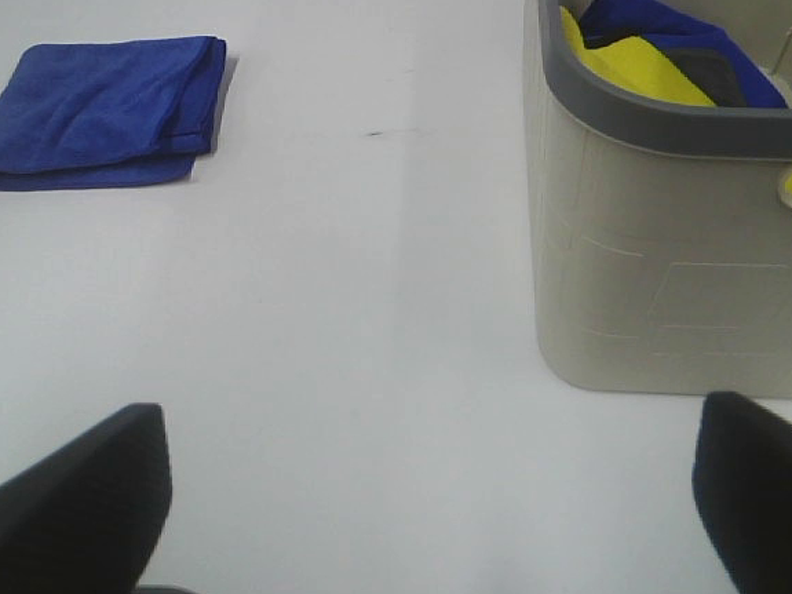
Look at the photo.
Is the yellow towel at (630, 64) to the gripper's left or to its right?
Right.
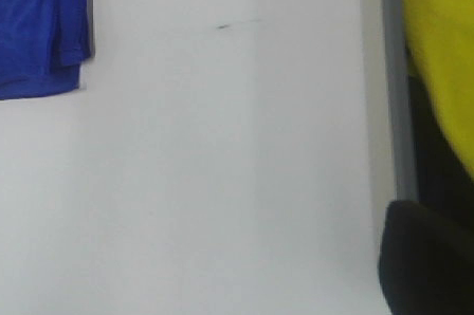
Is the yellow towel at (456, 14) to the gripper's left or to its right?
Right.
